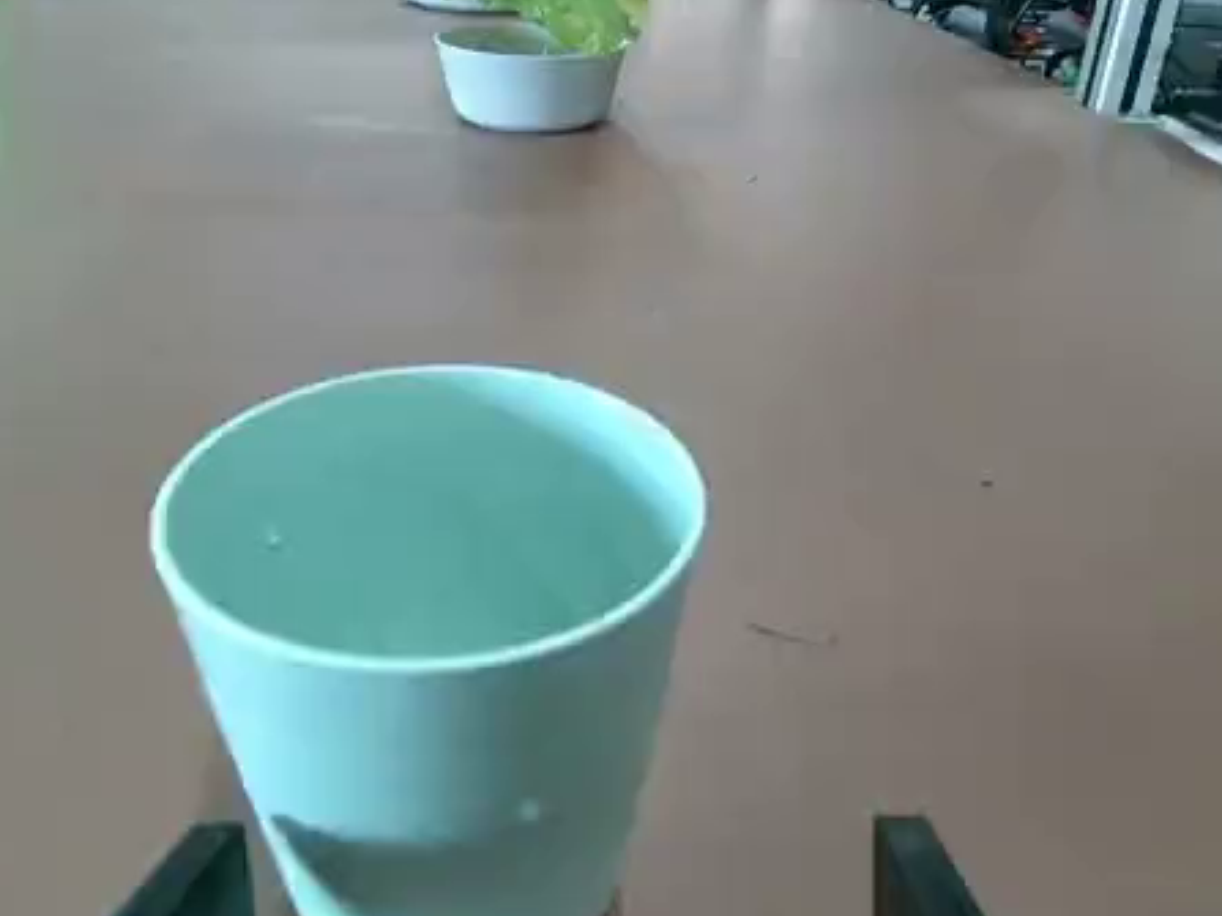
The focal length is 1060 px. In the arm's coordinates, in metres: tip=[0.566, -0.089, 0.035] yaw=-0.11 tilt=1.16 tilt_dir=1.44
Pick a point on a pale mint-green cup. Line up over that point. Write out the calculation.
Pale mint-green cup: pixel (430, 679)
Where the gripper would land: (571, 852)
Error right in the picture: about -0.015 m
Error up in the picture: about -0.018 m (measured in the arm's xy plane; from this camera angle, the point appears above the landing spot)
Picture right, in the arm's axes = (cos(yaw), sin(yaw)) = (cos(-0.11), sin(-0.11)) = (0.994, -0.110)
Picture up, in the arm's axes = (-sin(yaw), cos(yaw)) = (0.110, 0.994)
Move = error right * picture right + error up * picture up = -0.015 * (0.994, -0.110) + (-0.018) * (0.110, 0.994) = (-0.017, -0.016) m
Target = tip + move = (0.566, -0.089) + (-0.017, -0.016) = (0.549, -0.105) m
Distance to move = sqrt((-0.017)^2 + (-0.016)^2) = 0.023 m
Lined up before moving (within 0.02 m)? 0.023 >= 0.02, so no
